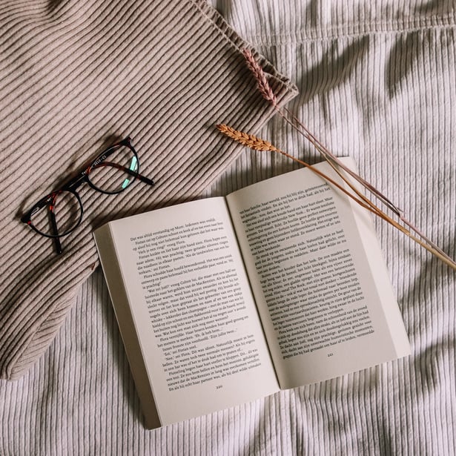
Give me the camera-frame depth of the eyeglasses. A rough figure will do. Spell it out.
Six hundred seventy-one millimetres.

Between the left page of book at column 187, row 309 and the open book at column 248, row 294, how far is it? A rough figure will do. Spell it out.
Sixty millimetres.

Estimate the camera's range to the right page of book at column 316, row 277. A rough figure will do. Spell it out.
Six hundred seventy-six millimetres.

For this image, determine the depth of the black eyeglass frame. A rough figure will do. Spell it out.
Six hundred sixty-four millimetres.

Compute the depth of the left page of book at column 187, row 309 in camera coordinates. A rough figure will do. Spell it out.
Six hundred seventy-three millimetres.

